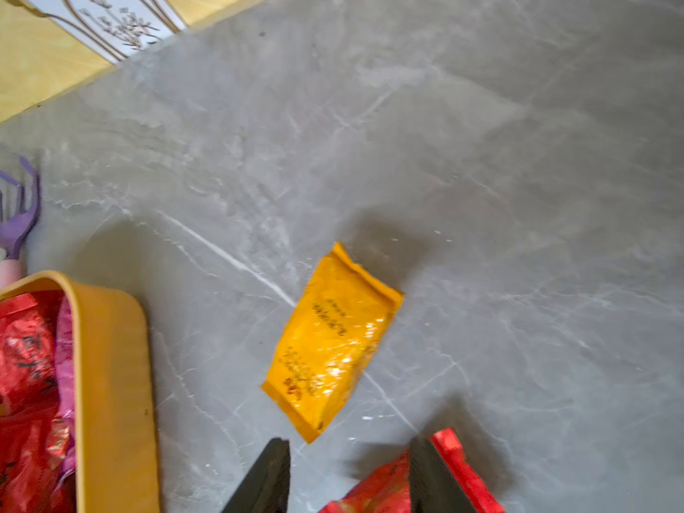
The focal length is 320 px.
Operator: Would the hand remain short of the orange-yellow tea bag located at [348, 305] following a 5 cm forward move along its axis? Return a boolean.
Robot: True
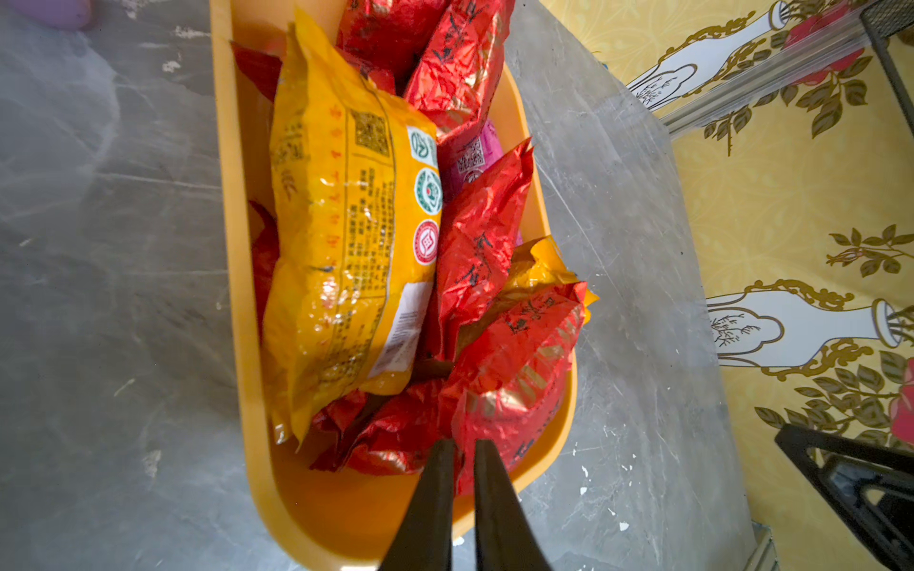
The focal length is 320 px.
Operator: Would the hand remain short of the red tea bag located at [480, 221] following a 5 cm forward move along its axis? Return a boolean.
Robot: True
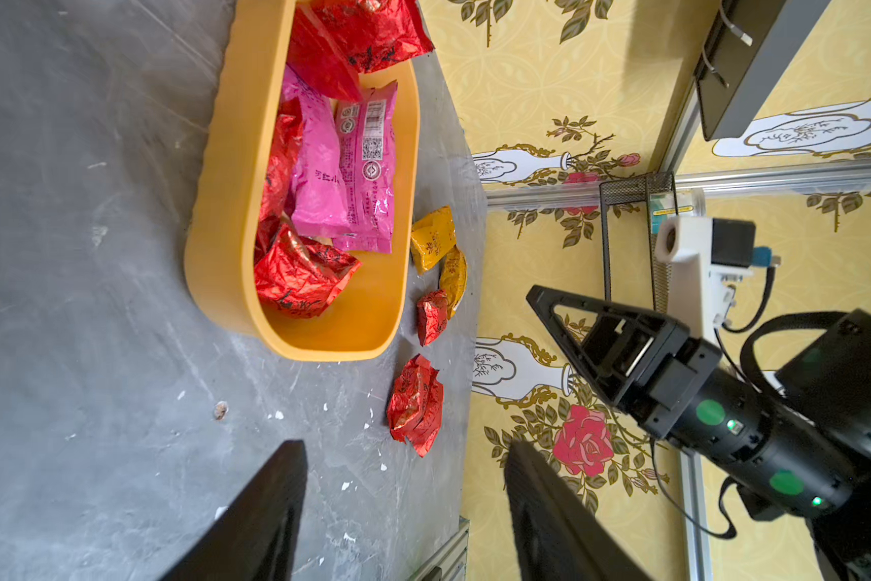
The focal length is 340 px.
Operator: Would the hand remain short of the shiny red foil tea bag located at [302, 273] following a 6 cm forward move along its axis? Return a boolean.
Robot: True
